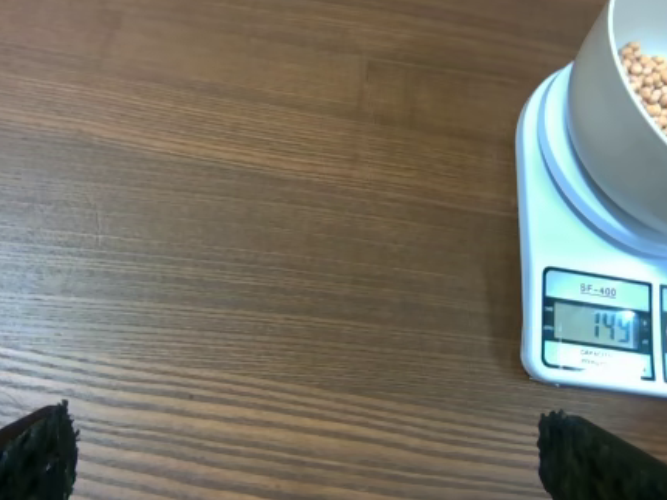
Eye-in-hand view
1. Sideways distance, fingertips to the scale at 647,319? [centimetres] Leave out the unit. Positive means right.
18.5
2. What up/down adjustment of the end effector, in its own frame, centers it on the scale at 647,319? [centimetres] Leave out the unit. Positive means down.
8.1
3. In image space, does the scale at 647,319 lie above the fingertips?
yes
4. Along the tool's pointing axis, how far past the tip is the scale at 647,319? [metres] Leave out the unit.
0.167
